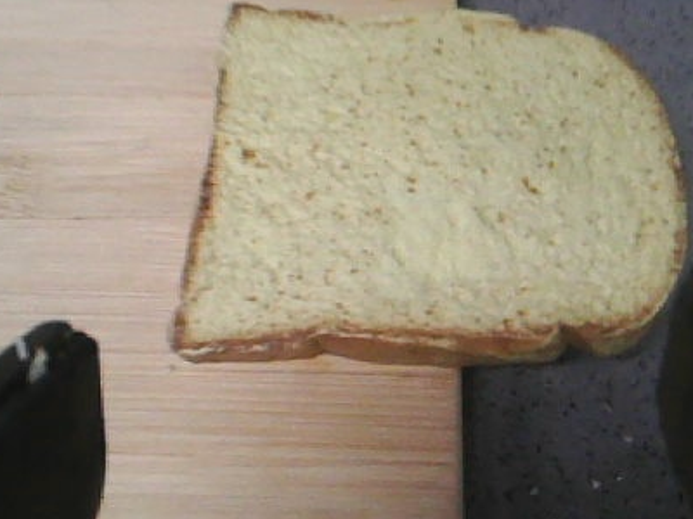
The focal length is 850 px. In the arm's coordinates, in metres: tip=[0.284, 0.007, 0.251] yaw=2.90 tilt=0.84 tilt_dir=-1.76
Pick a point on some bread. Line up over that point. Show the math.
Bread: at (433, 189)
Where the gripper would land: (412, 483)
Offset right in the picture ≈ 0.010 m
Offset up in the picture ≈ 0.079 m
Picture right, in the arm's axes = (cos(yaw), sin(yaw)) = (cos(2.90), sin(2.90)) = (-0.971, 0.239)
Picture up, in the arm's axes = (-sin(yaw), cos(yaw)) = (-0.239, -0.971)
Move = offset right × picture right + offset up × picture up = 0.010 × (-0.971, 0.239) + 0.079 × (-0.239, -0.971) = (-0.029, -0.074) m
Target = tip + move = (0.284, 0.007) + (-0.029, -0.074) = (0.255, -0.067) m
Length of the move = √((-0.029)² + (-0.074)²) = 0.079 m
Already lined up (within 0.02 m)? 0.079 ≥ 0.02, so no
